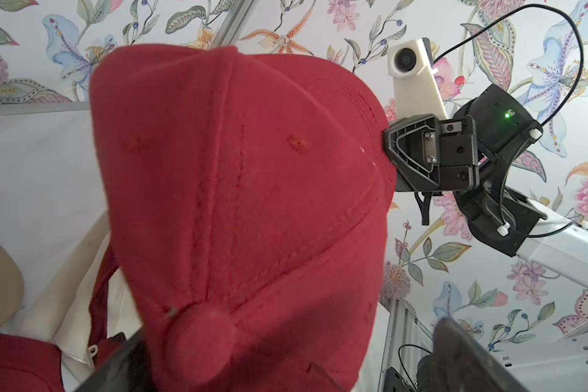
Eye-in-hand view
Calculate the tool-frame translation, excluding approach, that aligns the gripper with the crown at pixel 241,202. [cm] Left by 1.5 cm / up by 4.5 cm.
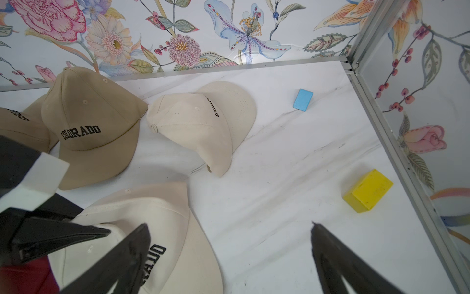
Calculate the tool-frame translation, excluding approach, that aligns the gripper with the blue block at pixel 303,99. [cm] Right by 15.6 cm / up by 0.4 cm.
